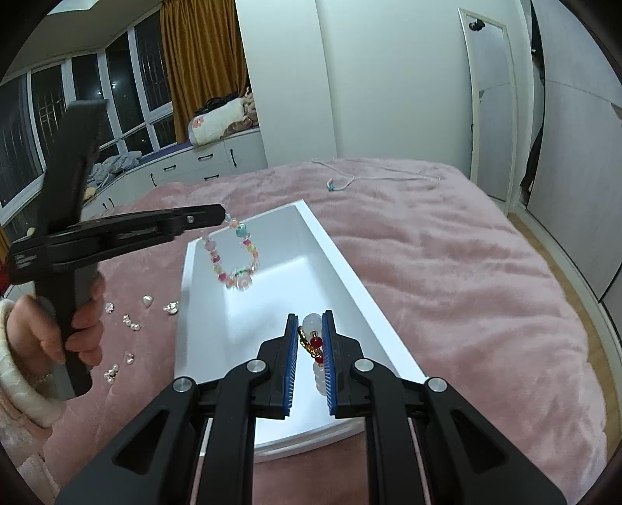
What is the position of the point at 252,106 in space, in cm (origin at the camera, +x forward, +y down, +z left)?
(130.5, -99.4, 37.8)

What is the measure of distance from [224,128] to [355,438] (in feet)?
5.50

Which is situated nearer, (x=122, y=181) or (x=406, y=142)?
(x=406, y=142)

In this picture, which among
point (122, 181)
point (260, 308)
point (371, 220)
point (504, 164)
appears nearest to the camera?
point (260, 308)

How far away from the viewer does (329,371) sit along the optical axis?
75 millimetres

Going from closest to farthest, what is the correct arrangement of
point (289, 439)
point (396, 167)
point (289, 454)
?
point (289, 439), point (289, 454), point (396, 167)

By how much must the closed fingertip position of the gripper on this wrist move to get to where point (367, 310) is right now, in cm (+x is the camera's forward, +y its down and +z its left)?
(5.4, 0.5, -4.4)

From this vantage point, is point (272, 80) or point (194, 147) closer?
point (272, 80)

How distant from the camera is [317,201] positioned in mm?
504

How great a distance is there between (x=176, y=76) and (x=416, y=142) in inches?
81.15

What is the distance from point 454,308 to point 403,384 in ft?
0.77

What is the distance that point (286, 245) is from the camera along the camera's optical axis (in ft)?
1.24

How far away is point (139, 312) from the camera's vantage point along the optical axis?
34.4cm

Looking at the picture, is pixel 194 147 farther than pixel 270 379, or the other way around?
pixel 194 147

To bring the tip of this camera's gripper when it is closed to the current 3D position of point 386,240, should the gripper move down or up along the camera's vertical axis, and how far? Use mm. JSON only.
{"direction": "up", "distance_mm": 66}

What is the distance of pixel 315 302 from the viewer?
326 millimetres

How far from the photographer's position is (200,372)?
0.617ft

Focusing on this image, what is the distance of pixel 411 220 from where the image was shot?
0.41 meters

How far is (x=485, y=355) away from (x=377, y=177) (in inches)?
19.44

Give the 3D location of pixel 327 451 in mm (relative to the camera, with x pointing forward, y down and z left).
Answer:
(169, 181, -15)

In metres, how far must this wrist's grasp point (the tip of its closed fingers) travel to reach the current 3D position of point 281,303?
0.21

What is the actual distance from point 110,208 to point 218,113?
46.17 inches

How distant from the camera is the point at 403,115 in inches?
40.91

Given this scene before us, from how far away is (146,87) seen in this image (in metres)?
1.54

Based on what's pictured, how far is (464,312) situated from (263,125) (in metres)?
1.21

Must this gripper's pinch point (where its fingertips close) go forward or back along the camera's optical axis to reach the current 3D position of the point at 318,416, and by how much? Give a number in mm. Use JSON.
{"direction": "forward", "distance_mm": 79}

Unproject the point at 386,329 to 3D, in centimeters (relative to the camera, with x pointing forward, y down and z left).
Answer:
(16.6, 5.3, -5.7)
